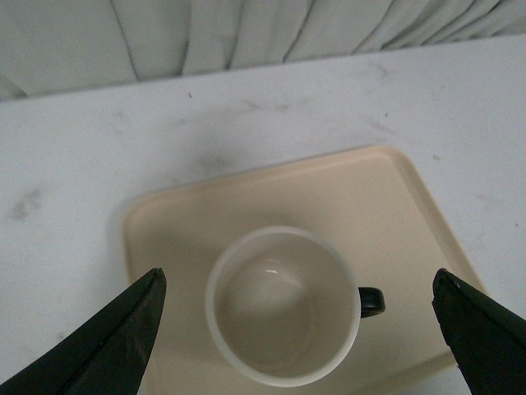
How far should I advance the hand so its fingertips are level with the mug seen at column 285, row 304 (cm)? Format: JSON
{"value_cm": 12}
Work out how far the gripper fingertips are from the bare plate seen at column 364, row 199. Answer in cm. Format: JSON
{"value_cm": 25}
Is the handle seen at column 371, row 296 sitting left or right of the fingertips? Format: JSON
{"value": "right"}
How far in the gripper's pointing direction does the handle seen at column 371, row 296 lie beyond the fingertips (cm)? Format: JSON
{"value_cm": 8}
